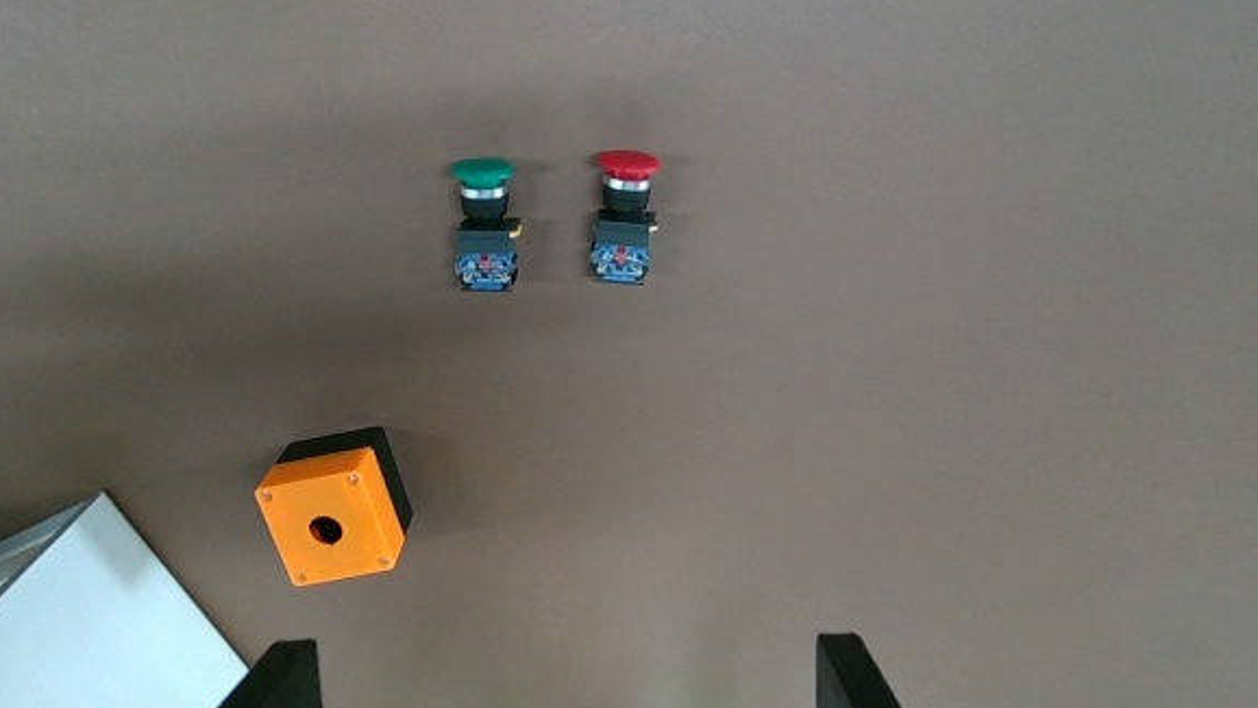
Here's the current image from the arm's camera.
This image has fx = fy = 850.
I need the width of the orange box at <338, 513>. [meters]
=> Roughly 0.089 m.
